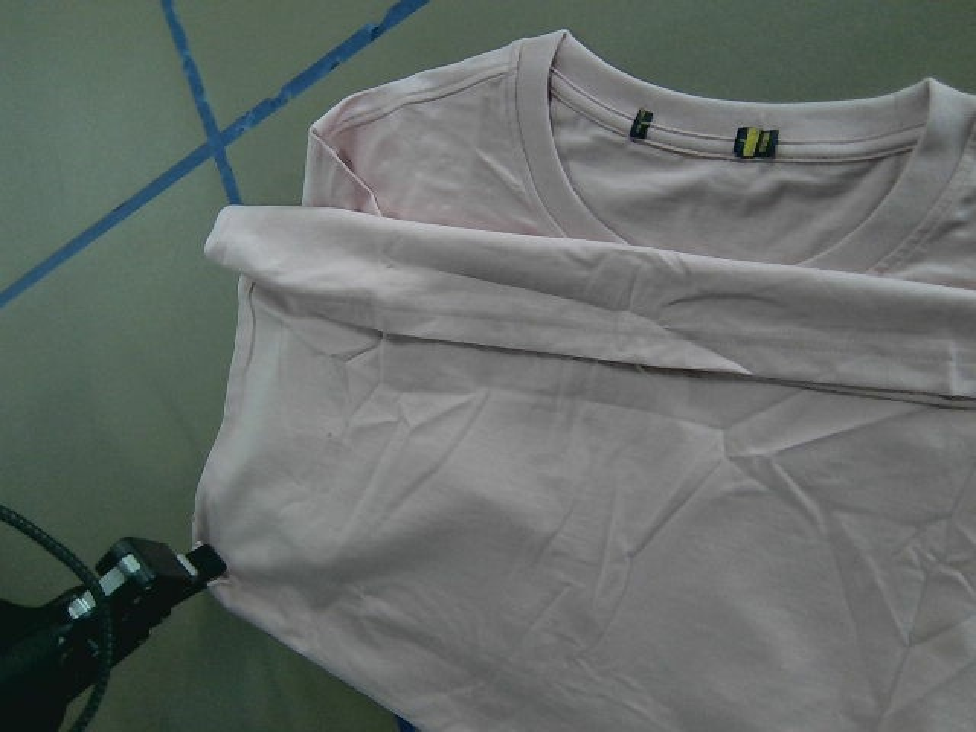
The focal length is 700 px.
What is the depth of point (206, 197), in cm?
43.3
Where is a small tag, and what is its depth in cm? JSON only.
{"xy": [754, 144], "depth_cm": 29.6}
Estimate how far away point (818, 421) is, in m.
0.293
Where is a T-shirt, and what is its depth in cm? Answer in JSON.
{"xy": [598, 435], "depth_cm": 33.5}
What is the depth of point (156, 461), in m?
0.469
